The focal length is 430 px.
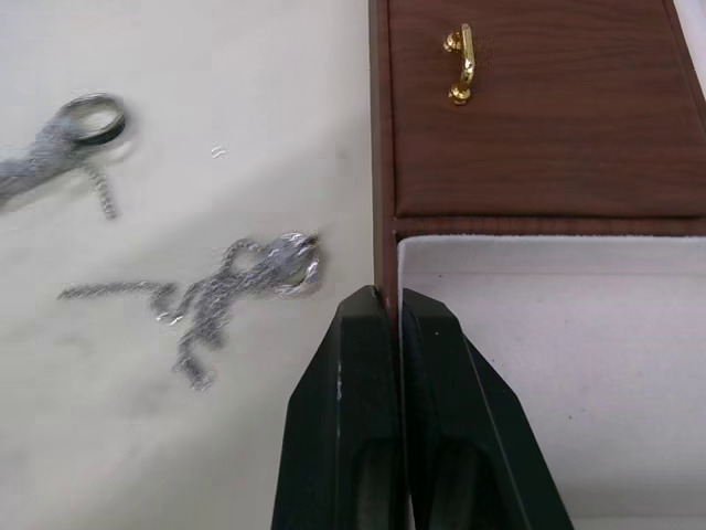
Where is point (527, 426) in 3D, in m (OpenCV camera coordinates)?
(0.025, 0.023, 0.062)

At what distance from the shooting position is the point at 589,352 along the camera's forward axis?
0.366 ft

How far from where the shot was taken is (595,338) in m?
0.112

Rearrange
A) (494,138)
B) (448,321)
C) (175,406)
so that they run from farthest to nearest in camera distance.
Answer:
(175,406)
(494,138)
(448,321)

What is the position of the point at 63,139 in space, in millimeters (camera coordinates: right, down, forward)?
(-103, -45, 152)

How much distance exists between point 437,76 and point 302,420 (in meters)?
0.082

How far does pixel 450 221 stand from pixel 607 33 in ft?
0.229

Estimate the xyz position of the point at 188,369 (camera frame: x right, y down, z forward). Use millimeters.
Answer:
(-52, 33, 136)

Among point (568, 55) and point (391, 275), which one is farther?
point (568, 55)

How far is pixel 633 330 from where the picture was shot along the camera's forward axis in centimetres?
11.3

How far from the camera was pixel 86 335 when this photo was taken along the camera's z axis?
13.6 centimetres

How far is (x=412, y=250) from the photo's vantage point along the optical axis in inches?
4.47

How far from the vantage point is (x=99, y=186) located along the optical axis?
0.488ft

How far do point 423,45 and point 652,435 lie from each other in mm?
113

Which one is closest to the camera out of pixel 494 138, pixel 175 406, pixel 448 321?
pixel 448 321

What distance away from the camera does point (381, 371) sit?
0.065m

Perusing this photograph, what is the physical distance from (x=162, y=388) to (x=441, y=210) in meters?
0.102

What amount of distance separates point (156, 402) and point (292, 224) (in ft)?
0.235

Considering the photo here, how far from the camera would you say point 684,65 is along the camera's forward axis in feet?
0.355

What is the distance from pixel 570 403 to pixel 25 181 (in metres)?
0.185

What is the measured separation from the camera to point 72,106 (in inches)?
6.10

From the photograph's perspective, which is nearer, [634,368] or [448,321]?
[448,321]

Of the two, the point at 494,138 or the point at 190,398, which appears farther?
the point at 190,398
